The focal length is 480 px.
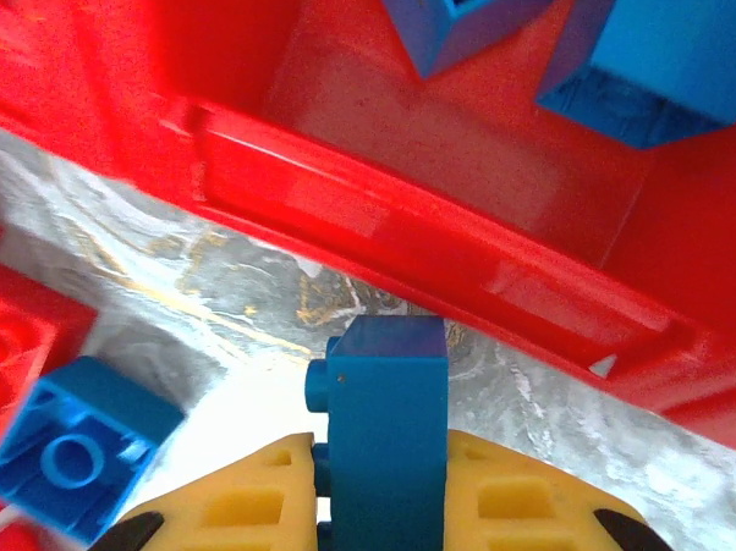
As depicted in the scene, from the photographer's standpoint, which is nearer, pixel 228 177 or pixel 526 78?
pixel 228 177

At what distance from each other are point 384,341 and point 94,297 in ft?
0.294

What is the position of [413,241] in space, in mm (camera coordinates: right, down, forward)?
(8, -6, 87)

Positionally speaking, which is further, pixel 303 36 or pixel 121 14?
pixel 303 36

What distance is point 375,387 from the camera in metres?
0.074

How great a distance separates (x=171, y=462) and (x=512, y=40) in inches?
5.79

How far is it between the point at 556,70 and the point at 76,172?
124mm

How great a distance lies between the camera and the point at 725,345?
79 millimetres

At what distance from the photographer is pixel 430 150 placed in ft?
0.402

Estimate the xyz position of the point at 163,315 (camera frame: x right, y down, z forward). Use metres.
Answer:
(-0.056, 0.011, 0.131)

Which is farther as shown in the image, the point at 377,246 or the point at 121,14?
the point at 377,246

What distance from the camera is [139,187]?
93 millimetres

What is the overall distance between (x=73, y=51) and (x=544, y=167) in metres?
0.104

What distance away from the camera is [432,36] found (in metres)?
0.095

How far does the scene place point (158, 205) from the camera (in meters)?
0.127

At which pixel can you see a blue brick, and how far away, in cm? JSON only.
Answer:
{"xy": [384, 389], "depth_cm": 7.3}

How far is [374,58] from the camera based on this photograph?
0.119 meters

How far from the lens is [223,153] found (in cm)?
8.0
